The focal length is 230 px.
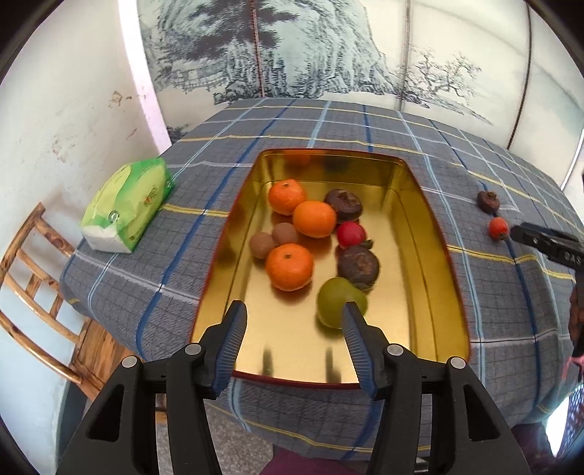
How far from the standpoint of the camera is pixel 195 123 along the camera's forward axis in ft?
2.616

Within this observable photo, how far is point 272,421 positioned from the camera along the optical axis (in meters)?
0.134

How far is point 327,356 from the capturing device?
15.4 cm

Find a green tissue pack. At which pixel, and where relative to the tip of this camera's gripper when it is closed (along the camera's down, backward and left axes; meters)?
[127,208], offset (-0.082, -0.082, 0.198)

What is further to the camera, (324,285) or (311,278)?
(311,278)

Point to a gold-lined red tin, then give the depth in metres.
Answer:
(419, 204), 0.199 metres

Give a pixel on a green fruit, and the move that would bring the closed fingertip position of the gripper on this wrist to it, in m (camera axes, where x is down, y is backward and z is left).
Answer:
(335, 303), offset (0.003, -0.017, -0.029)

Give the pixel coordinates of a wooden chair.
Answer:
(31, 285)

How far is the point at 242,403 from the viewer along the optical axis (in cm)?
13.8

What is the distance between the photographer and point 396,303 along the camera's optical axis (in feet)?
0.580

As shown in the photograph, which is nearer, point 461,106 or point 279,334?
point 279,334

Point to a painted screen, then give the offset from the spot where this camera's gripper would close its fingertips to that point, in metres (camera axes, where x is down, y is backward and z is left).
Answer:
[310, 54], offset (-0.668, -0.405, -0.057)

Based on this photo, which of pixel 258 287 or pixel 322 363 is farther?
pixel 258 287

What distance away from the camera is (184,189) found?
29.6cm

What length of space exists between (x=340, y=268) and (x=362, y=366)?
10.5cm

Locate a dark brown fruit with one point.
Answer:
[488,201]

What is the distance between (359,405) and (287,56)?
0.864 m

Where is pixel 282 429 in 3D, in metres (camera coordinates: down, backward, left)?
(0.142, -0.133, 0.008)

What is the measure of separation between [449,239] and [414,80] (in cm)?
67.5

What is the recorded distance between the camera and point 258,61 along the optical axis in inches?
22.57

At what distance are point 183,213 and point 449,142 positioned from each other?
1.900 ft

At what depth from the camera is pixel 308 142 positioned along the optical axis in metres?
0.368

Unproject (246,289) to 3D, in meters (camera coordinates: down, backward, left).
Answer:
(0.037, -0.191, 0.040)
